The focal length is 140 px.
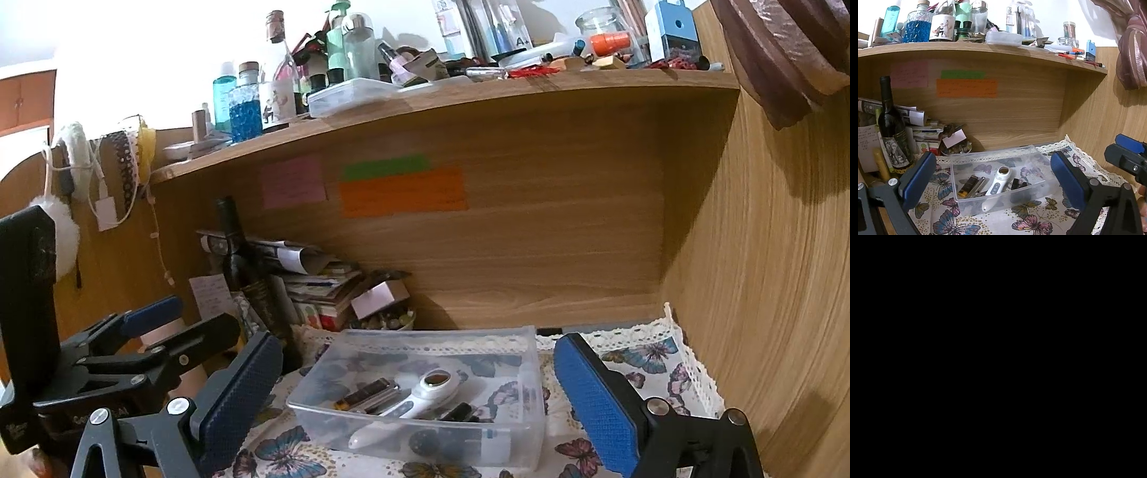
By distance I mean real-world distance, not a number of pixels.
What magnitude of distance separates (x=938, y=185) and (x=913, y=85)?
1.056 ft

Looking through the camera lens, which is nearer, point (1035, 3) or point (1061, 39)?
point (1061, 39)

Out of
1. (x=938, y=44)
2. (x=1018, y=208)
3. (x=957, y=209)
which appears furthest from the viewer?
(x=1018, y=208)

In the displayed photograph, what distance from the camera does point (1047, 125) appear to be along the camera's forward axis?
60.6 centimetres

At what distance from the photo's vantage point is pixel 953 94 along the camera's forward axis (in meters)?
0.438

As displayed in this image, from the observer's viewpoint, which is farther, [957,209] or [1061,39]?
[1061,39]

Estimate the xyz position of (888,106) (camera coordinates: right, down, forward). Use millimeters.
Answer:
(-254, -23, 231)

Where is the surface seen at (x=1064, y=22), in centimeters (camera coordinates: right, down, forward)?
(25.8, -37.7, 42.1)

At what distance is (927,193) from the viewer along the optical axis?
0.276 meters

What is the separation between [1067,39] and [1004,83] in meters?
0.283

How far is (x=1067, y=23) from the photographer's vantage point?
0.412 m

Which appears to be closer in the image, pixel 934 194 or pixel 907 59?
pixel 934 194

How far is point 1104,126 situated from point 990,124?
1.374 ft

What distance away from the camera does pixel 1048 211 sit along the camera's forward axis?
26.8 centimetres

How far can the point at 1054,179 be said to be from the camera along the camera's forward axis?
29.4cm

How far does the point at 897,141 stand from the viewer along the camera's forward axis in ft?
0.807

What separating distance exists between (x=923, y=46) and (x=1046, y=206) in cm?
43.2

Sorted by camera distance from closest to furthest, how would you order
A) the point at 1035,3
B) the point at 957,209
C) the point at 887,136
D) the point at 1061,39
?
1. the point at 887,136
2. the point at 957,209
3. the point at 1061,39
4. the point at 1035,3

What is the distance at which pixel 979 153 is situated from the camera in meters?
0.371

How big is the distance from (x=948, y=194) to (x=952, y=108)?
0.282 meters

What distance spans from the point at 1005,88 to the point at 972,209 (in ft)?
1.299

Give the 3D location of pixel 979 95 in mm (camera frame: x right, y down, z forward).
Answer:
(-78, -77, 469)

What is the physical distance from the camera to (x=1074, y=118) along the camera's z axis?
1.729 ft
